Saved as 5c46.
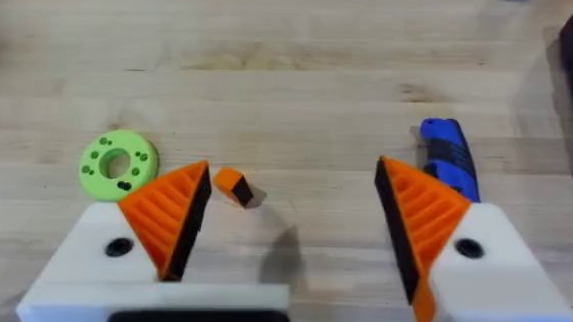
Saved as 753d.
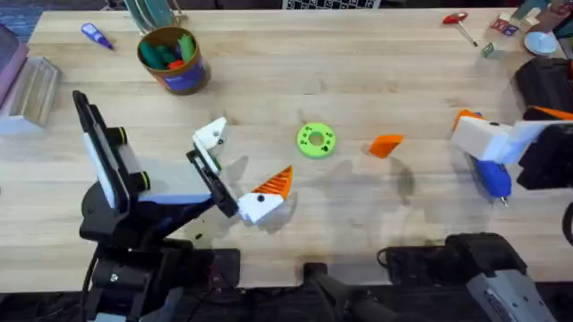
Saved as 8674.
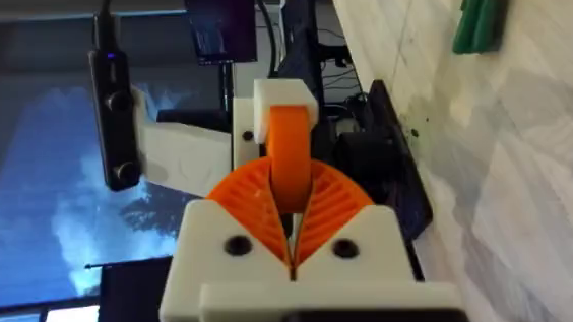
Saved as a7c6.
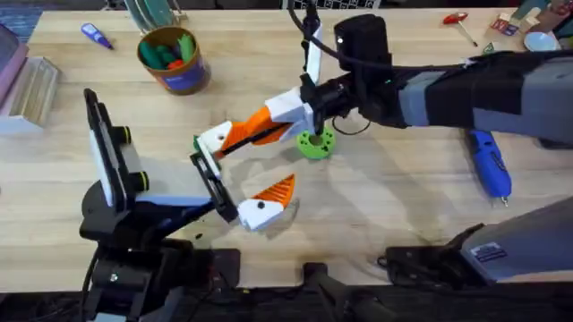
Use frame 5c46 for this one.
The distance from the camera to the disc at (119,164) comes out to 450 millimetres.
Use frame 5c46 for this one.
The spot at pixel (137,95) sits 485 millimetres from the camera.
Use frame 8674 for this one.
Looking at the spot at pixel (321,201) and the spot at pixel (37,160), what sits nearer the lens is the spot at pixel (321,201).
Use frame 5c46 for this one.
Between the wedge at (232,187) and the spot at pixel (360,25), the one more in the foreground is the wedge at (232,187).
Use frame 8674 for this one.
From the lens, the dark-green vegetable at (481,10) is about 256 millimetres away.
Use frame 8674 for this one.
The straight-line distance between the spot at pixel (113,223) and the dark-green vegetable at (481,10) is 2432 millimetres.
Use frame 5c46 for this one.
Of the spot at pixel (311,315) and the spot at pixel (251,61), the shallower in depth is the spot at pixel (311,315).
